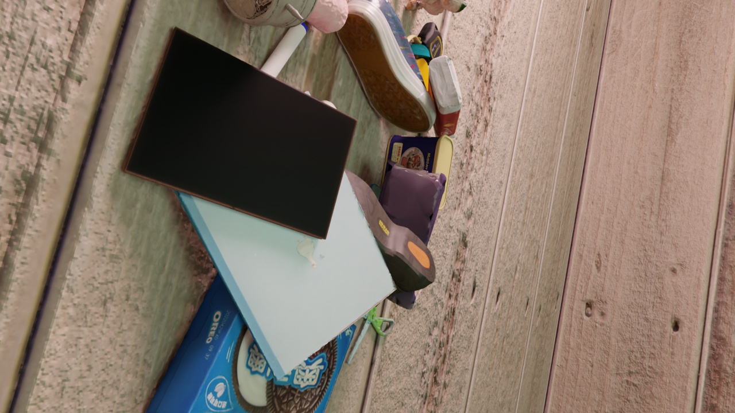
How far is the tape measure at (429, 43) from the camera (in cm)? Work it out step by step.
Opposite edges: (428, 22), (428, 62)
Physical size ≈ 6.7 cm
Apparent size = 62 − 22 = 40 px
Focal length ≈ 530 px
Depth = focal length × physical size / apparent size = 530 × 6.7 / 40 = 88.8 cm
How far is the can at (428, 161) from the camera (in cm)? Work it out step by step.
Opposite edges: (440, 136), (440, 209)
Physical size ≈ 11.7 cm
Apparent size = 209 − 136 = 73 px
Depth = focal length × physical size / apparent size = 530 × 11.7 / 73 = 84.9 cm
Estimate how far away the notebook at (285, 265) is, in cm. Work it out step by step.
Opposite edges: (180, 191), (280, 378)
Physical size ≈ 22.4 cm
Apparent size = √((280 − 180)² + (378 − 191)²) = 212 px
Depth = focal length × physical size / apparent size = 530 × 22.4 / 212 = 56.0 cm
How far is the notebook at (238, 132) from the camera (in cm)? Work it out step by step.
Opposite edges: (147, 99), (345, 169)
Physical size ≈ 20.7 cm
Apparent size = √((345 − 147)² + (169 − 99)²) = 210 px
Depth = focal length × physical size / apparent size = 530 × 20.7 / 210 = 52.2 cm
